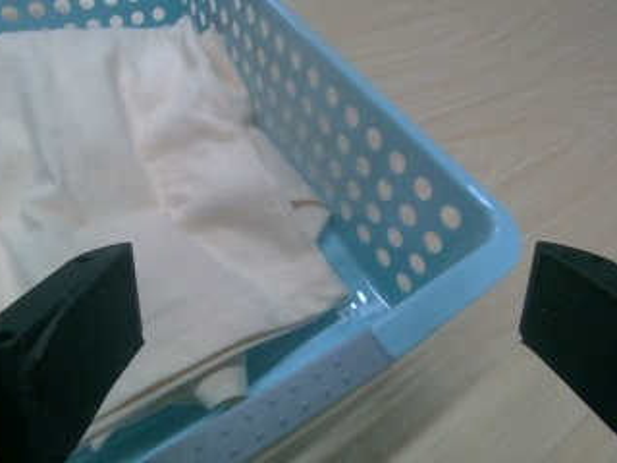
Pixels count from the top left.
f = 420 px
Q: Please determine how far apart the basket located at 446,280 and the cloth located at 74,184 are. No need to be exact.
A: 0.16 m.
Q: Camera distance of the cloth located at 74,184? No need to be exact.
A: 0.18 m.
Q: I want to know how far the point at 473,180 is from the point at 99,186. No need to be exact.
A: 0.16 m.
